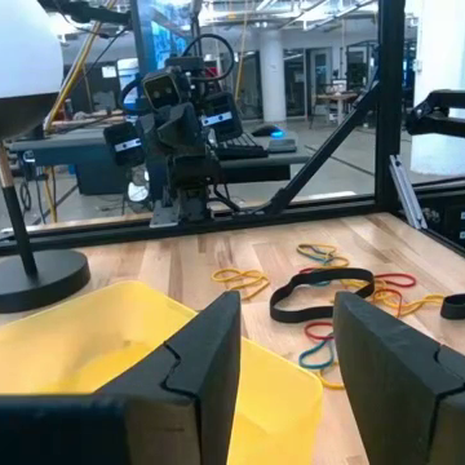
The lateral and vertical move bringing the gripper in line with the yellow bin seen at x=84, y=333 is 0.158m to the left and 0.152m down.
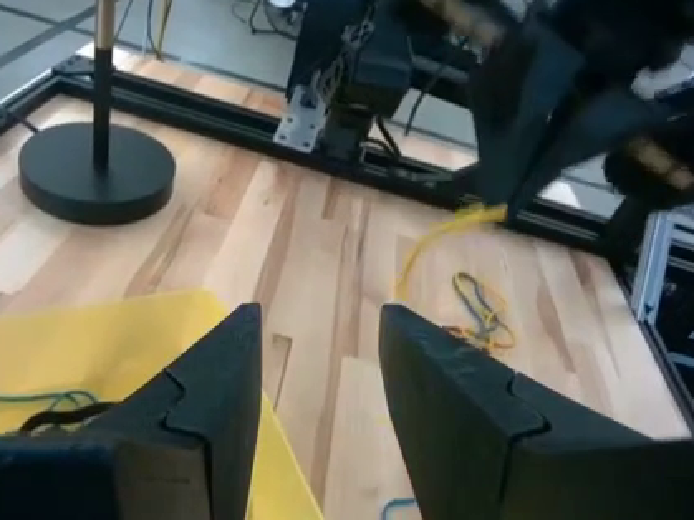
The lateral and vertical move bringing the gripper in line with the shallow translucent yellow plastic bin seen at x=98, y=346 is 0.134m to the left and 0.146m down.
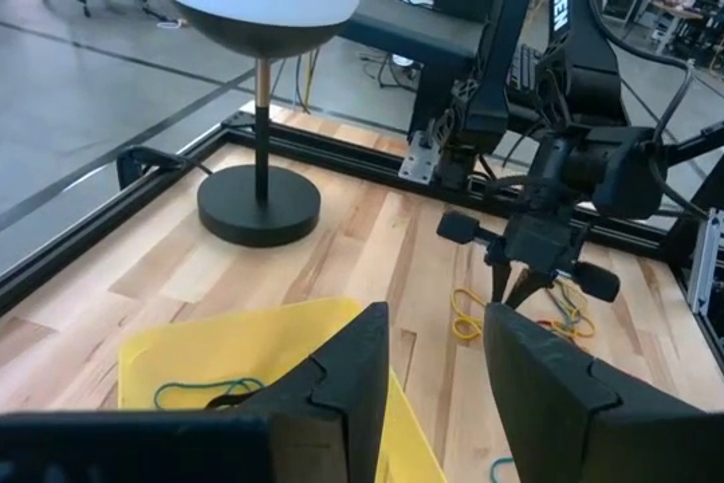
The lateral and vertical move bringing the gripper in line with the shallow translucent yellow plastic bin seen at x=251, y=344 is 0.140m to the left and 0.154m down.
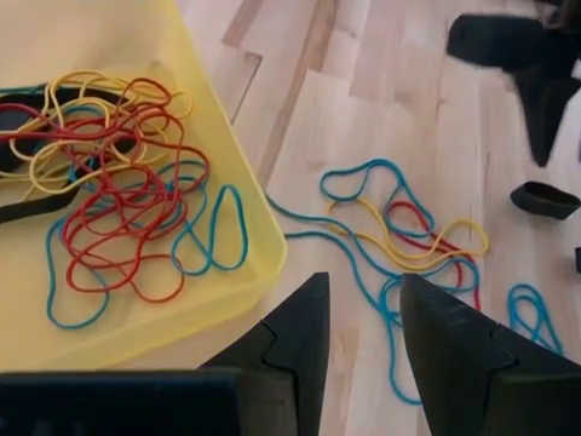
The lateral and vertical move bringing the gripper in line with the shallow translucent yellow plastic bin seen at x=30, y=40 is 0.262m to the left and 0.087m up.
